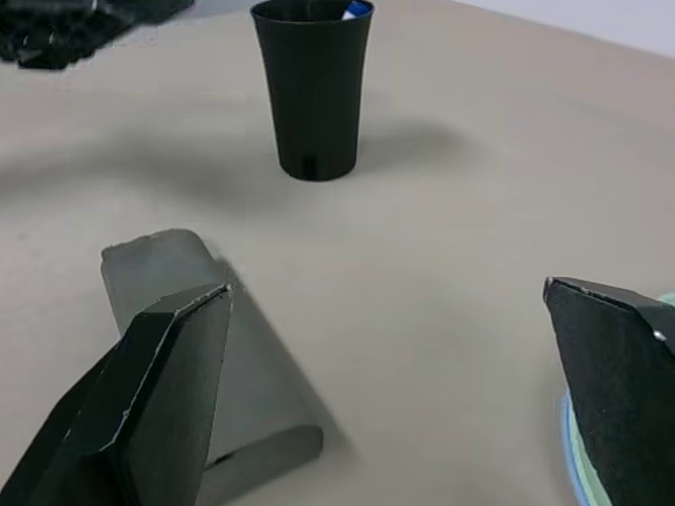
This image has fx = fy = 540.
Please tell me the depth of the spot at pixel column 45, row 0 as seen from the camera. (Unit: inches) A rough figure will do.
11 in
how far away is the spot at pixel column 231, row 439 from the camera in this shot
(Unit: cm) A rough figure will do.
18 cm
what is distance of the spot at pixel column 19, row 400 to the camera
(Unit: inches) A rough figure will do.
9 in
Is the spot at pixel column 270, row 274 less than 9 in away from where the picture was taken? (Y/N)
N
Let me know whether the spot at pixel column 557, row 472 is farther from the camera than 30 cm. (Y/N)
N
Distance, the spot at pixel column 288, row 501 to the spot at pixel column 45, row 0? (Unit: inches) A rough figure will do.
11 in
